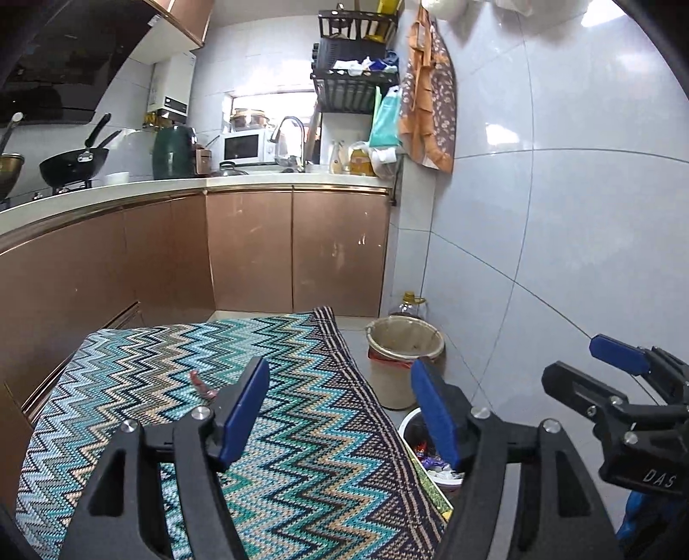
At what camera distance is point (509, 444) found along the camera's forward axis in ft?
0.20

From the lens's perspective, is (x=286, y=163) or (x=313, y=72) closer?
(x=313, y=72)

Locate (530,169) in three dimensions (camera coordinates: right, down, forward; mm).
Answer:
(396, -241, 427)

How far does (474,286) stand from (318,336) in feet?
1.55

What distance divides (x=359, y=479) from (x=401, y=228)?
3.141 feet

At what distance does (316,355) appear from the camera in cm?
45.3

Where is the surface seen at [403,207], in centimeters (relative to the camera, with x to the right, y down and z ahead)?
(24.0, -29.2, 102.9)

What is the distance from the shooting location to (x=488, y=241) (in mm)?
623

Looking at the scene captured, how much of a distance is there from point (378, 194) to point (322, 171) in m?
0.64

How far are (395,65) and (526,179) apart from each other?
2.995 ft

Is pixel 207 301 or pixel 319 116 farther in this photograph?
pixel 319 116

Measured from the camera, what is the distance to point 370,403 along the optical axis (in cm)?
34.8

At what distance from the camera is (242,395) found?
8.3 cm

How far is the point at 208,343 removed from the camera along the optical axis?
449 millimetres

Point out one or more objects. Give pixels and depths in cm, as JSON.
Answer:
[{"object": "red scrap", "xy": [201, 385], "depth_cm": 30.7}]

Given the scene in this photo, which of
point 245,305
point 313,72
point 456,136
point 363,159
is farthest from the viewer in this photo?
point 363,159

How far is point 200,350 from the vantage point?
430mm

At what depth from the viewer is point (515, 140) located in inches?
18.11
